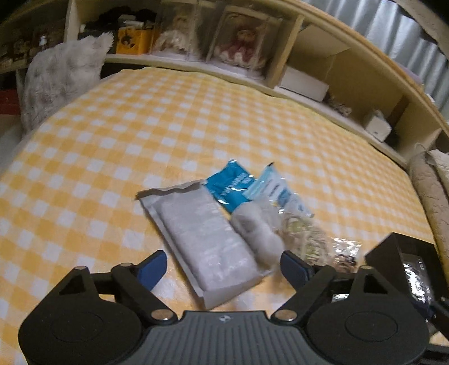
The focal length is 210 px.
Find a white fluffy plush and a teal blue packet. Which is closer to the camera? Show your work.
White fluffy plush: pixel (248, 222), depth ≈ 20.8 cm
Teal blue packet: pixel (228, 184), depth ≈ 25.6 cm
Depths: 20.8 < 25.6
Closer to the camera: white fluffy plush
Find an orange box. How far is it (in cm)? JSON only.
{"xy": [133, 41], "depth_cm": 46.0}
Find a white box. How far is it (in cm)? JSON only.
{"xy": [297, 81], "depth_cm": 55.8}
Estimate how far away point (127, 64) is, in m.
0.48
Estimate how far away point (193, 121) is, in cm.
33.8
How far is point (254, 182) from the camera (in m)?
0.27
